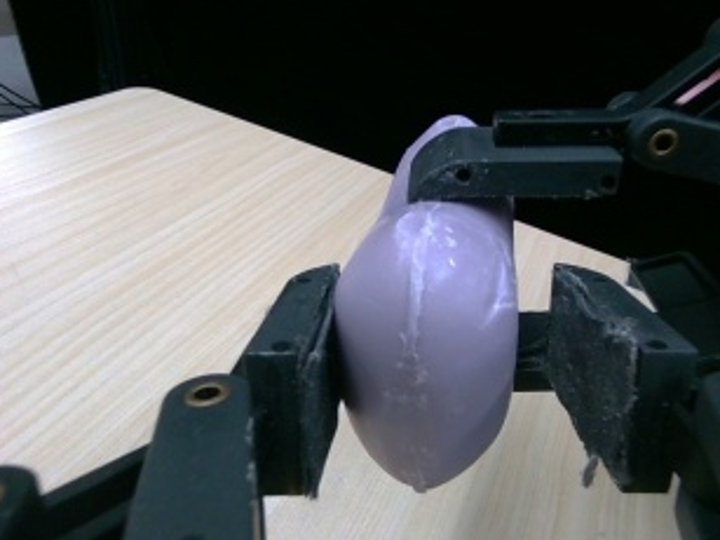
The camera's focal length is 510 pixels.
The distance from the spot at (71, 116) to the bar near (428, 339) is 55.5cm.
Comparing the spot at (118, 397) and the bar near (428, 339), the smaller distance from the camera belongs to the bar near (428, 339).
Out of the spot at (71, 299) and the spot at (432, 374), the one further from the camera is the spot at (71, 299).
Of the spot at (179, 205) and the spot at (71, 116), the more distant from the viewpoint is the spot at (71, 116).
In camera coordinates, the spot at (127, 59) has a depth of 138.6cm.
